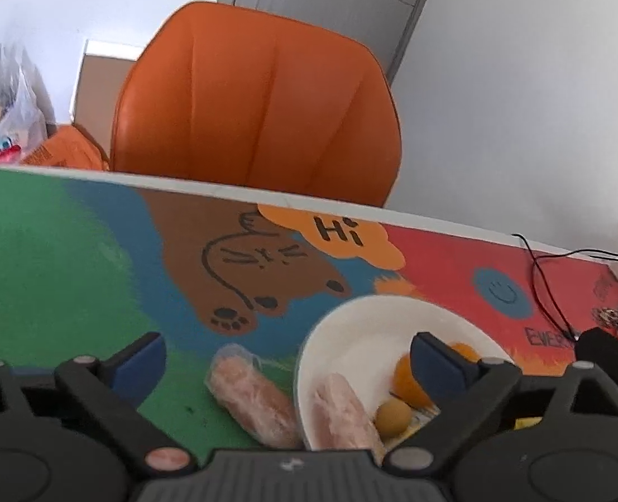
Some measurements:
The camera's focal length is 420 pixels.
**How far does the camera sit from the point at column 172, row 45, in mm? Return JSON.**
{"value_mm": 539}

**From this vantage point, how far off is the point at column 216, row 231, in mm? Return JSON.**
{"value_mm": 380}

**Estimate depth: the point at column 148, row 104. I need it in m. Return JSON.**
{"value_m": 0.542}

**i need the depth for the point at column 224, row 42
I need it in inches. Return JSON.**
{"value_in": 23.1}

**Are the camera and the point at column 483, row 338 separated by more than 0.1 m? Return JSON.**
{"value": true}

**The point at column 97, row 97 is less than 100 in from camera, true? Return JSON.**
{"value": true}

